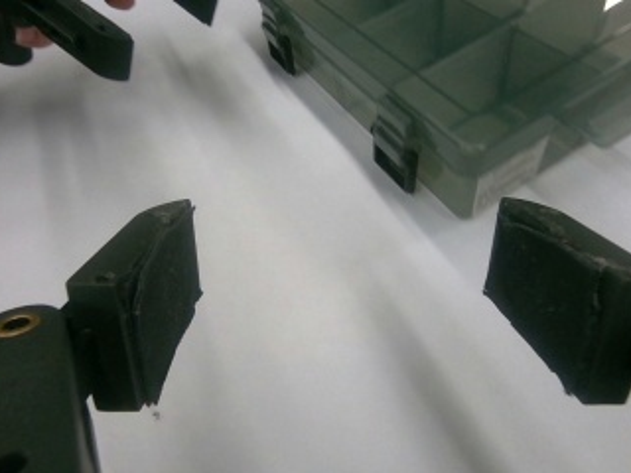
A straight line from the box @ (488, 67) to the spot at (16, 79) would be 36 centimetres long.
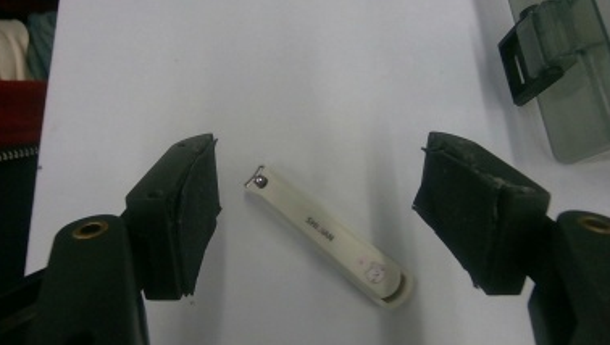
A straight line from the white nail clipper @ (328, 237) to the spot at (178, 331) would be 7 centimetres long.
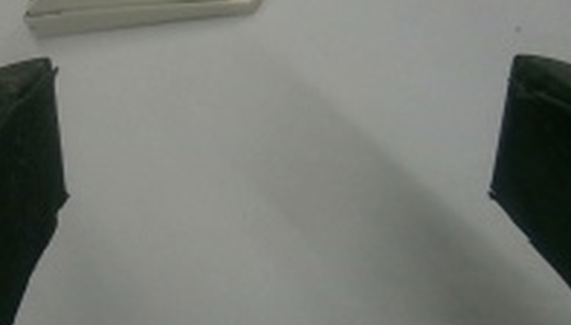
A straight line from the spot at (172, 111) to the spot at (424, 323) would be 8 centimetres long.
